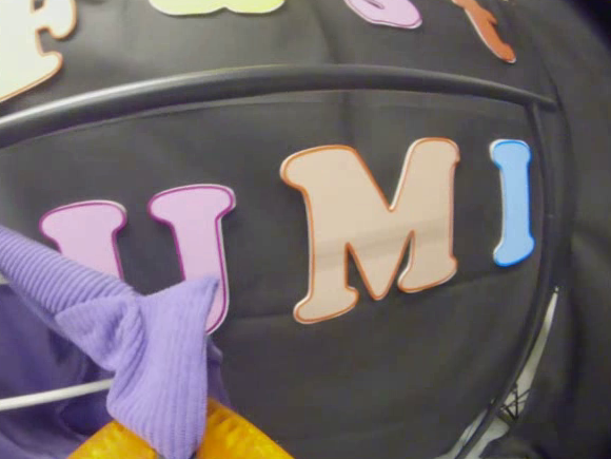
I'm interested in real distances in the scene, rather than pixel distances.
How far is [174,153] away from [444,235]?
0.485 meters

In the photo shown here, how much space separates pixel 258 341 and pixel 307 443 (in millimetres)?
318

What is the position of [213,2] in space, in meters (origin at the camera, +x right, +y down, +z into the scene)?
(-0.107, -0.462, 0.461)

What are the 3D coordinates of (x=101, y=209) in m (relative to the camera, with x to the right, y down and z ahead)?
(-0.293, -0.038, 0.425)

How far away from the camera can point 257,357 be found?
1.720 ft

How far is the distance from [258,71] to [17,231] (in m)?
0.486

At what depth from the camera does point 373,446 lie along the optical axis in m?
0.643

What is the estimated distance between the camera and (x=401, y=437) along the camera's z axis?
0.666m

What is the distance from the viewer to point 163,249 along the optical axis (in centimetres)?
46.3

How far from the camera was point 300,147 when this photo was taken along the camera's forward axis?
0.491 meters

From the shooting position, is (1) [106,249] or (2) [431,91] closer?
(2) [431,91]

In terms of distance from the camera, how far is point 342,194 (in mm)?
498

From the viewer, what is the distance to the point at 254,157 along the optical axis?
0.475 metres

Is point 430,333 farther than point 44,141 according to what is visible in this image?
Yes

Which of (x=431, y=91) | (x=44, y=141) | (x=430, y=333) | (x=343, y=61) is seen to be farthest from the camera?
(x=430, y=333)

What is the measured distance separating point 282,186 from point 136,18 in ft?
1.362

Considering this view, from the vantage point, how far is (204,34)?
0.458 m

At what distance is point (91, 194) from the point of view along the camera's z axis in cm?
42.0

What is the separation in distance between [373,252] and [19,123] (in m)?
0.502

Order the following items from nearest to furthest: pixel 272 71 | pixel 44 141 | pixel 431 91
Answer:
pixel 272 71 → pixel 431 91 → pixel 44 141

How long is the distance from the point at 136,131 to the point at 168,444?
470 mm

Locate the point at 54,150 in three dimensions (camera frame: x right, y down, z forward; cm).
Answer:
(-36.4, -15.0, 39.3)
